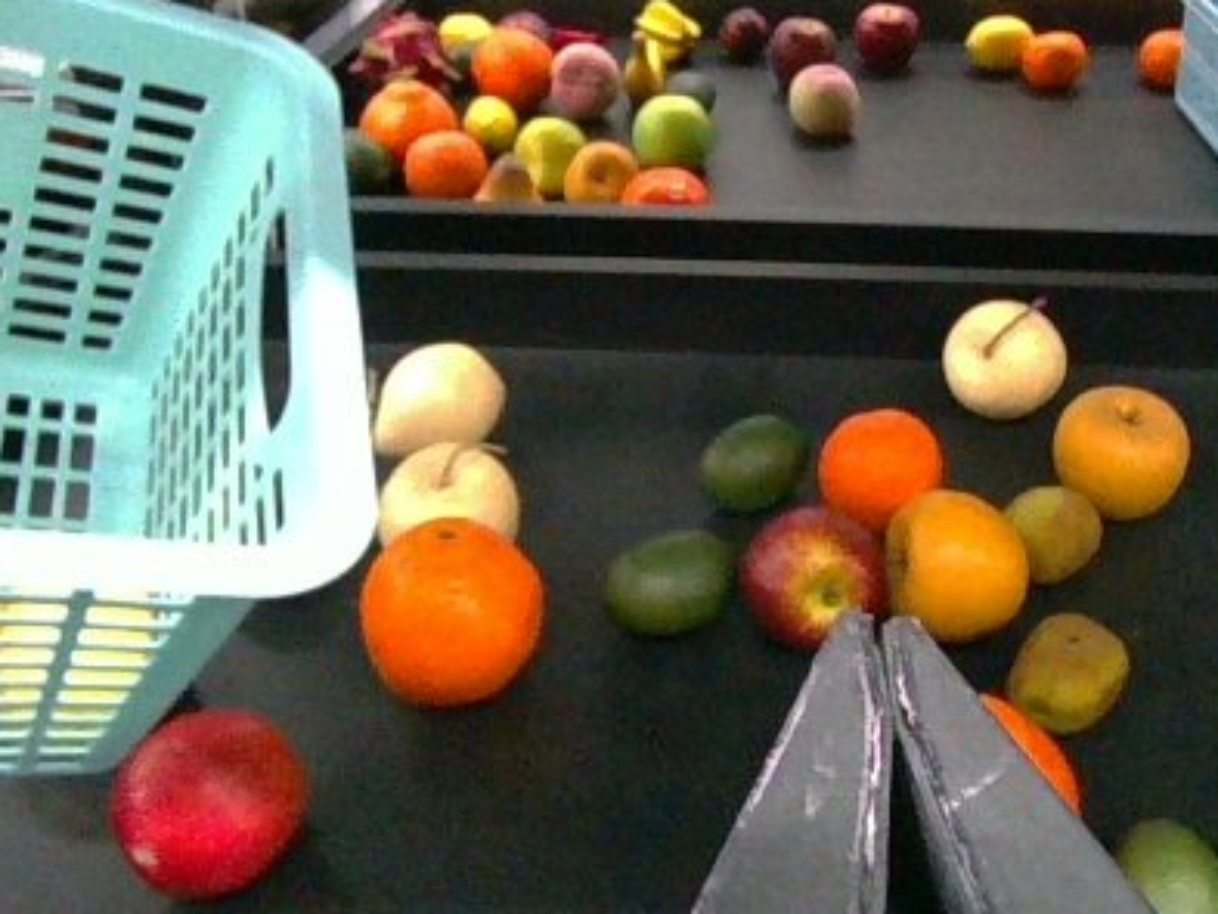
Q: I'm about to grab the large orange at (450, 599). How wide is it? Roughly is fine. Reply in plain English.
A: The breadth of the large orange at (450, 599) is about 9 centimeters.
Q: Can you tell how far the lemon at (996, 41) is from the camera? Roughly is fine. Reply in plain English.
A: Along the camera's viewing axis, the lemon at (996, 41) is 155 centimeters out.
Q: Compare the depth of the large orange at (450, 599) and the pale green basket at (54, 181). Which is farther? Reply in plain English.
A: Checking the large orange at (450, 599) against the pale green basket at (54, 181), the farther from the camera turns out to be the large orange.
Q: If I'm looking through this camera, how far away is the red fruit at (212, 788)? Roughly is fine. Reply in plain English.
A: The depth of the red fruit at (212, 788) is 55 centimeters.
